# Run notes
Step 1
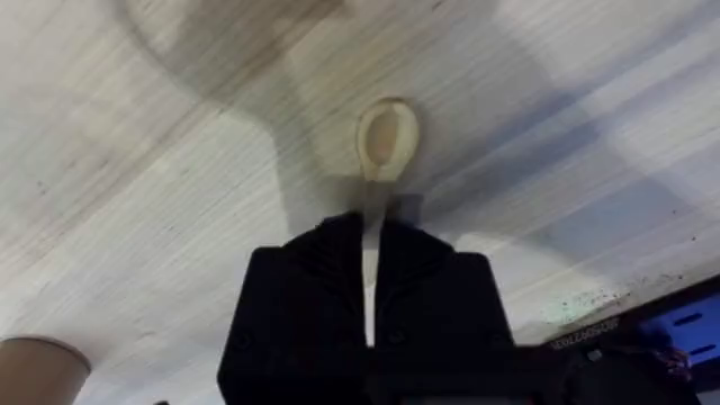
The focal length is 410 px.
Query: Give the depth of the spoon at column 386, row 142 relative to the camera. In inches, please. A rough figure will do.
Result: 7
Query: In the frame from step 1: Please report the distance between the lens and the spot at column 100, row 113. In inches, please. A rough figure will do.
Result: 7
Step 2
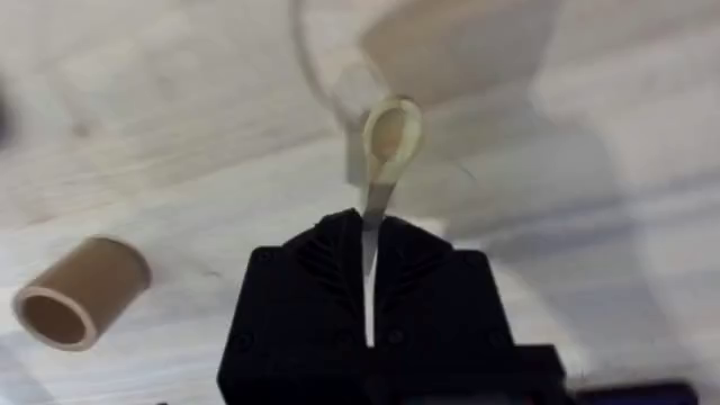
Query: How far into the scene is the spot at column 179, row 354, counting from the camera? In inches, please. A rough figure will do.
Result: 14
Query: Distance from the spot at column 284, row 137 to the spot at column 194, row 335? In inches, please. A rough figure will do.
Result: 8
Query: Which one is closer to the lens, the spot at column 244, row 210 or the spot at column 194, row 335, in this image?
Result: spot at column 244, row 210
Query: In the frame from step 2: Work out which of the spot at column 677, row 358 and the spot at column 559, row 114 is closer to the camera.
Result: spot at column 559, row 114
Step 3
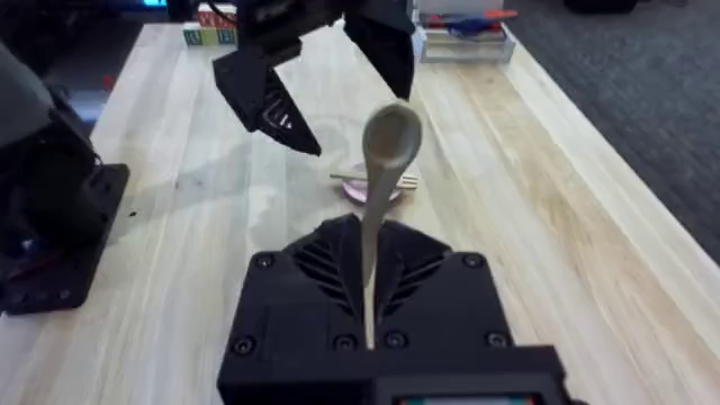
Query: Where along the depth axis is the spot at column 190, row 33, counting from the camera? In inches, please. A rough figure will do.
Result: 30
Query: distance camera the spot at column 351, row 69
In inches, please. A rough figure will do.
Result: 30
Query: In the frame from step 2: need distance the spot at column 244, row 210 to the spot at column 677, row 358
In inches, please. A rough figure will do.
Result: 13
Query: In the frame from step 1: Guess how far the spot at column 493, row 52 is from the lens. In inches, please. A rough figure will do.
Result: 6
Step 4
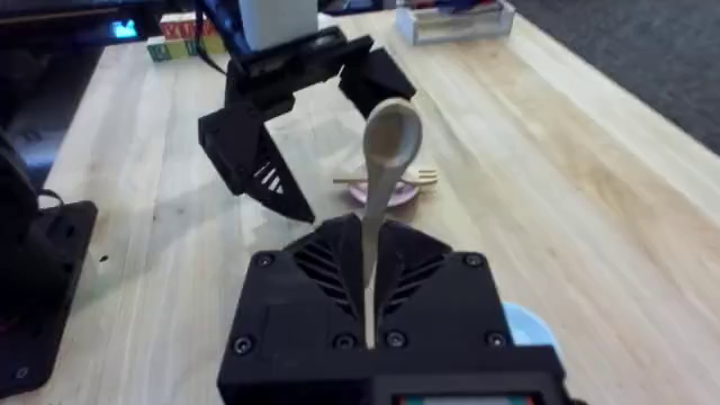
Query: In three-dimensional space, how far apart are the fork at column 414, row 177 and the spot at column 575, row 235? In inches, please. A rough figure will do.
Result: 7
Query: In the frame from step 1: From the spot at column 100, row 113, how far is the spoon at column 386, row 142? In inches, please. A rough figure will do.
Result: 5
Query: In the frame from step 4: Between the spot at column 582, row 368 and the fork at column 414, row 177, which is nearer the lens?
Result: spot at column 582, row 368
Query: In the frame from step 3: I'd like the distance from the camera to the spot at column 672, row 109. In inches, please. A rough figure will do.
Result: 96
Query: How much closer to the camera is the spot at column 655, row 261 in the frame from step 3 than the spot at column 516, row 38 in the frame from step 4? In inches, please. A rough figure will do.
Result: 9
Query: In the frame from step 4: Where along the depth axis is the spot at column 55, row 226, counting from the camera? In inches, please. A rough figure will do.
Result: 16
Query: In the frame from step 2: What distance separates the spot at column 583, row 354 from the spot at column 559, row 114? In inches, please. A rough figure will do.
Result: 7
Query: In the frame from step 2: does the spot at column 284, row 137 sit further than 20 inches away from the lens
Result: no
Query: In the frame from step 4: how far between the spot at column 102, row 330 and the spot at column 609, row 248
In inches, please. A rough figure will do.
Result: 18
